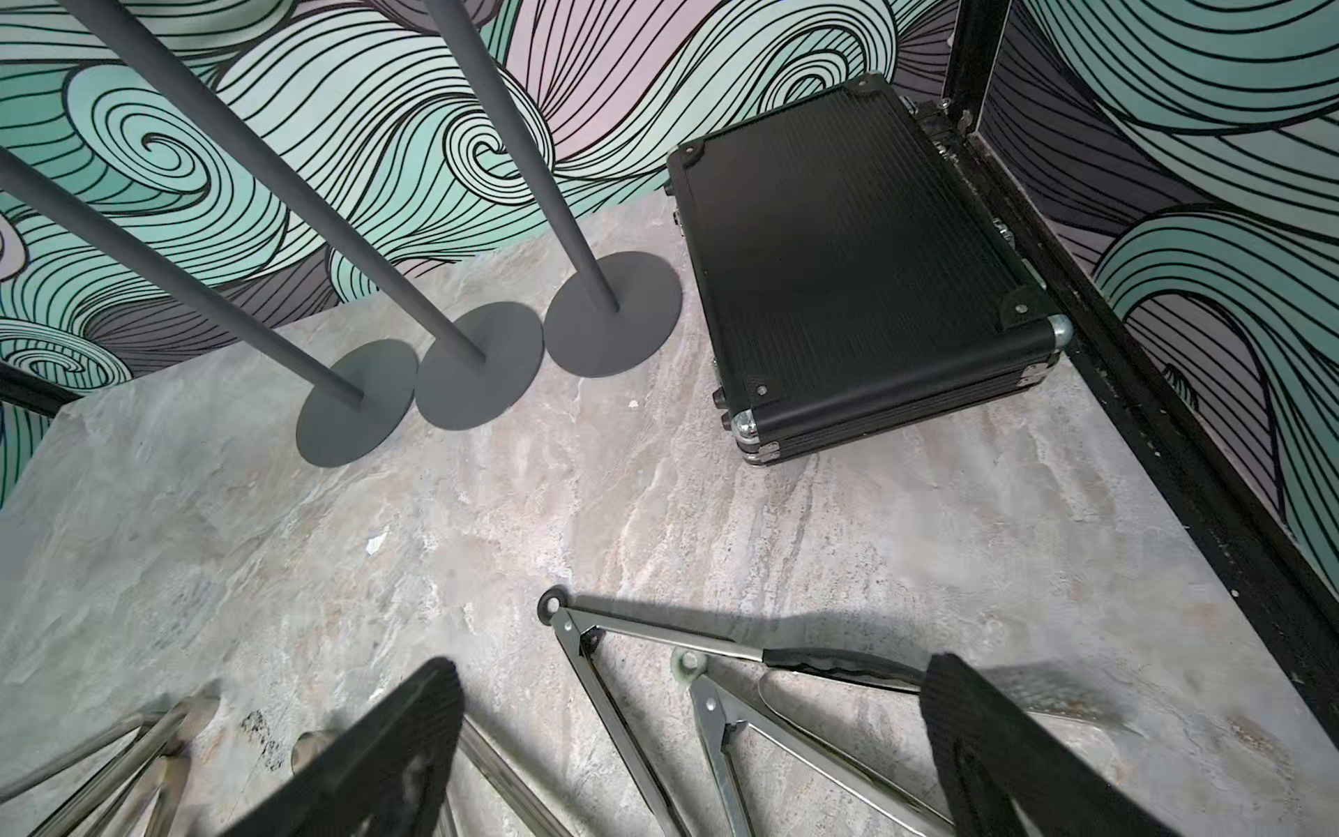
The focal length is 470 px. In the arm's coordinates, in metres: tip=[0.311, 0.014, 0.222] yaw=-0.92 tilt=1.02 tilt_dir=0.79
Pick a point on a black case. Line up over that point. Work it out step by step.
Black case: at (881, 318)
Spot straight below the gripper: (768, 706)
Offset right in the image ~ 0.098 m
Offset up in the image ~ 0.209 m
Image right, in the arm's axes = (cos(yaw), sin(yaw)) = (cos(-0.92), sin(-0.92)) = (0.606, -0.796)
Image up, in the arm's axes = (-sin(yaw), cos(yaw)) = (0.796, 0.606)
Move = offset right * image right + offset up * image up = 0.098 * (0.606, -0.796) + 0.209 * (0.796, 0.606) = (0.226, 0.049) m
Target = tip + move = (0.311, 0.014) + (0.226, 0.049) = (0.537, 0.063) m
Length of the move = sqrt(0.226**2 + 0.049**2) = 0.231 m
Lined up before moving (within 0.02 m)? 0.231 >= 0.02, so no
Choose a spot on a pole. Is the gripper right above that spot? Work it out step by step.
Pole: at (127, 44)
Spot straight below the gripper: (768, 706)
Offset right in the image ~ -0.264 m
Offset up in the image ~ 0.254 m
Image right, in the arm's axes = (cos(yaw), sin(yaw)) = (cos(-0.92), sin(-0.92)) = (0.606, -0.796)
Image up, in the arm's axes = (-sin(yaw), cos(yaw)) = (0.796, 0.606)
Move = offset right * image right + offset up * image up = -0.264 * (0.606, -0.796) + 0.254 * (0.796, 0.606) = (0.042, 0.364) m
Target = tip + move = (0.311, 0.014) + (0.042, 0.364) = (0.353, 0.378) m
Length of the move = sqrt(0.042**2 + 0.364**2) = 0.366 m
Lined up (within 0.02 m)? 0.366 >= 0.02, so no
